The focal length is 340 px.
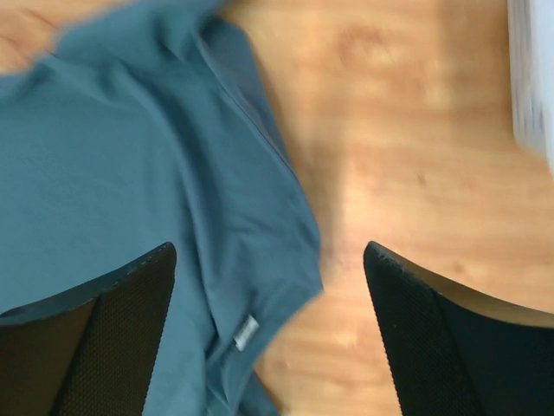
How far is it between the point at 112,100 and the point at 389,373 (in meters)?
0.357

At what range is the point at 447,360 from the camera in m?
0.079

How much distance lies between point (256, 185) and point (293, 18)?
14.3cm

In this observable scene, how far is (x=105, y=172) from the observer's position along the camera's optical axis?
314mm

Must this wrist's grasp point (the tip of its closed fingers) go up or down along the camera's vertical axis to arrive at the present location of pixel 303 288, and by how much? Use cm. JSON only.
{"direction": "down", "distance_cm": 5.4}

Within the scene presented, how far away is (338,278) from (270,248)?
0.067 meters

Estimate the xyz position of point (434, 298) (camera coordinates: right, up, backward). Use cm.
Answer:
(4.2, -2.4, -8.6)

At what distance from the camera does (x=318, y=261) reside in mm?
300

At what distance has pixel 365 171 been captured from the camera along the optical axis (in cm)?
28.7

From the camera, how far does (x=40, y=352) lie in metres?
0.063

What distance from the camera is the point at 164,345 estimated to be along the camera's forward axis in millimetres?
327

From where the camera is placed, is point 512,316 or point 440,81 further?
point 440,81

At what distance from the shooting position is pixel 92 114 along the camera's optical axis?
30.9cm

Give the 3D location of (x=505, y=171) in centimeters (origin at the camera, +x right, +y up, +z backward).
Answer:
(19.2, 2.9, -27.3)

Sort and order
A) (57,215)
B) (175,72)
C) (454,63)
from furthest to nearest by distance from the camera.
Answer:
1. (57,215)
2. (175,72)
3. (454,63)

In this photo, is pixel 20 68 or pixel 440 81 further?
pixel 20 68

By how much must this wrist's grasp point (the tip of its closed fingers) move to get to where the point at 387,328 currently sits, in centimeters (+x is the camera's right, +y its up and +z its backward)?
(4.3, -2.4, 2.7)

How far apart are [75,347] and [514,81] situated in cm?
32.1

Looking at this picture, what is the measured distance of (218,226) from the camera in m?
0.304

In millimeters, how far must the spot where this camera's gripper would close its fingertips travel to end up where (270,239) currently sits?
153

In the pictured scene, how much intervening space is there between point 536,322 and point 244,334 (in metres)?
0.280

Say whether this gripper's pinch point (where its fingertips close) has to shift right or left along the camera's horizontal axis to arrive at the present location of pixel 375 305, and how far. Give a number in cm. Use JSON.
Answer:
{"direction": "right", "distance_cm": 4.3}

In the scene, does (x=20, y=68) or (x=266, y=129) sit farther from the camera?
(x=20, y=68)

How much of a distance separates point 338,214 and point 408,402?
198 mm

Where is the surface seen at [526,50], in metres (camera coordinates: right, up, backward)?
(0.173, 0.106, -0.226)

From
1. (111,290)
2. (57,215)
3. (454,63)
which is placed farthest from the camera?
(57,215)

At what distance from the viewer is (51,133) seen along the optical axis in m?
0.316
